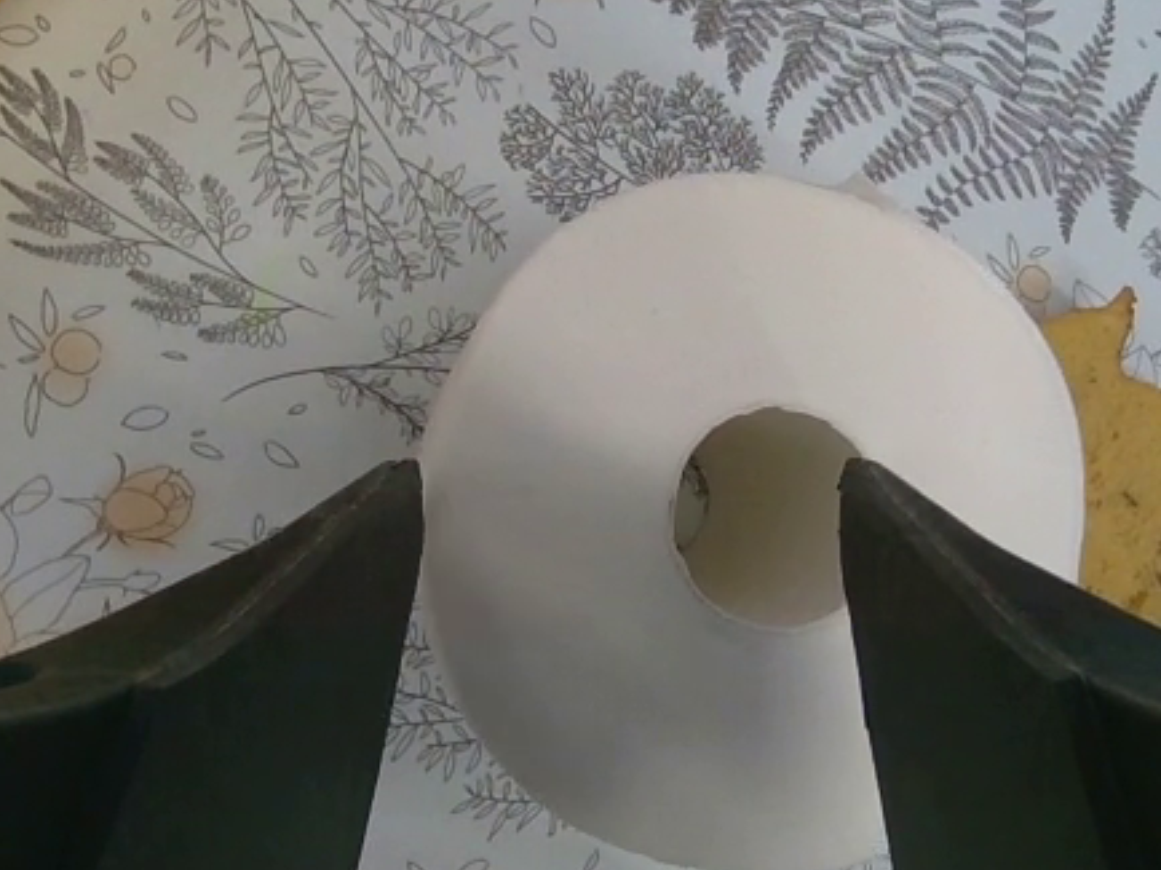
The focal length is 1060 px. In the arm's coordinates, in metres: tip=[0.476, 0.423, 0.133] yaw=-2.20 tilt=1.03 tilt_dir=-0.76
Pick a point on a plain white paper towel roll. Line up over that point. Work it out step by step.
Plain white paper towel roll: pixel (584, 528)
Going straight down, the gripper lands at: (618, 487)
Error right in the image: about -0.005 m
Error up in the image: about -0.006 m
Image right, in the arm's axes = (cos(yaw), sin(yaw)) = (cos(-2.20), sin(-2.20)) = (-0.589, -0.808)
Image up, in the arm's axes = (-sin(yaw), cos(yaw)) = (0.808, -0.589)
Move = error right * image right + error up * image up = -0.005 * (-0.589, -0.808) + (-0.006) * (0.808, -0.589) = (-0.002, 0.008) m
Goal = tip + move = (0.476, 0.423) + (-0.002, 0.008) = (0.474, 0.431) m
Distance to move = sqrt((-0.002)^2 + 0.008^2) = 0.008 m
Lined up before moving (within 0.02 m)? 0.008 < 0.02, so yes
